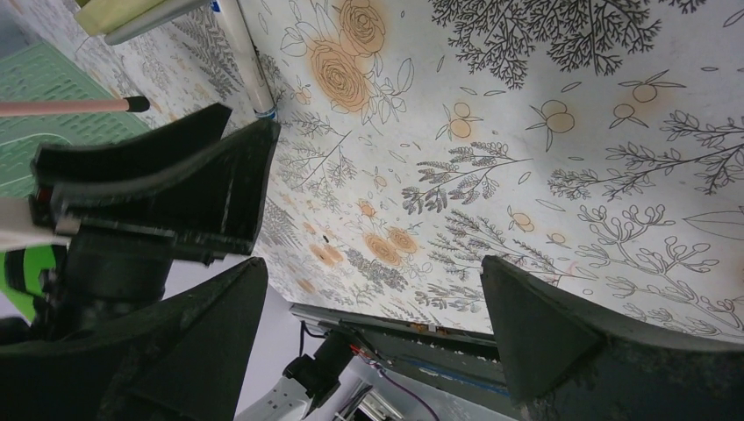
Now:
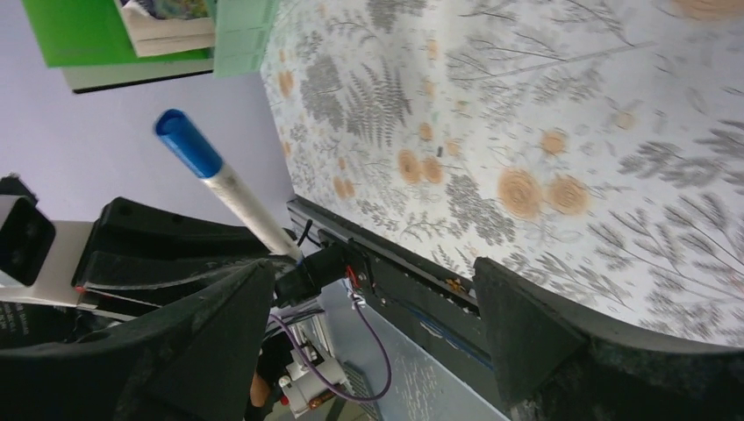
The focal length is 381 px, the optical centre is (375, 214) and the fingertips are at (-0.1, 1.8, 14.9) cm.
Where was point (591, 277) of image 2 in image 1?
[461, 290]
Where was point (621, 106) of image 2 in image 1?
[372, 173]
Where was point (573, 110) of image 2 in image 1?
[356, 185]
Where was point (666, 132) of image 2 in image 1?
[403, 180]
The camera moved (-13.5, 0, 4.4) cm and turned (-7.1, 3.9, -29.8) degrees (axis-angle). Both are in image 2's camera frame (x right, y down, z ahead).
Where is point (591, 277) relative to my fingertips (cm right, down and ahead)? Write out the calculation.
Same point in image 1: (461, 290)
Lens distortion: small
Without the rotation = (461, 290) rotated by (7.1, -3.9, 29.8) degrees = (398, 268)
Parallax in x = 398 - 591 = -193 px
Pixels from centre = 398 - 375 = 23 px
Depth = (focal length * move right - pixels from centre * move ahead) / parallax = (381 * (-13.5) - 23 * 4.4) / (-193) = (-5143.5 - 101.2) / (-193) = -5244.7 / (-193) = 27.2 cm
Right of the camera: about 15.6 cm
Down from the camera: about 4.5 cm
From the fingertips = (right, down, depth) - fingertips = (15.6, 4.5, 27.2) - (-0.1, 1.8, 14.9) = (15.7, 2.7, 12.3) cm
Would the fingertips close on that exact spot? no
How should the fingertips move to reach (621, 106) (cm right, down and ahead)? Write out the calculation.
Same point in image 1: (372, 173)
Lens distortion: small
Without the rotation = (372, 173) rotated by (7.1, -3.9, 29.8) degrees = (380, 124)
Parallax in x = 380 - 621 = -241 px
Pixels from centre = 380 - 375 = 5 px
Depth = (focal length * move right - pixels from centre * move ahead) / parallax = (381 * (-13.5) - 5 * 4.4) / (-241) = (-5143.5 - 22) / (-241) = -5165.5 / (-241) = 21.4 cm
Right of the camera: about 14.0 cm
Down from the camera: about -6.2 cm
From the fingertips = (right, down, depth) - fingertips = (14.0, -6.2, 21.4) - (-0.1, 1.8, 14.9) = (14.1, -8.0, 6.5) cm
Would the fingertips close on that exact spot? no
